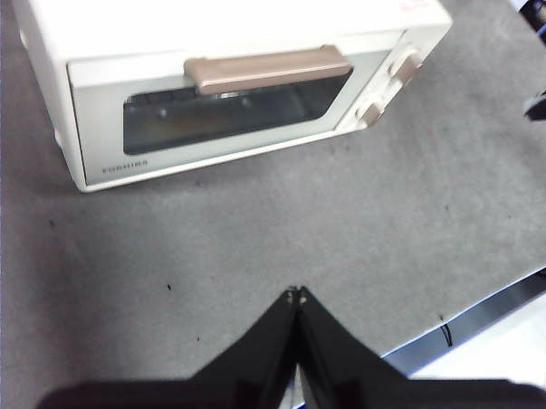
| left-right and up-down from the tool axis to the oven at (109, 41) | 11.7 cm to the left; 8.4 cm up |
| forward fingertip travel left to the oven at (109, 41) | 17.4 cm |
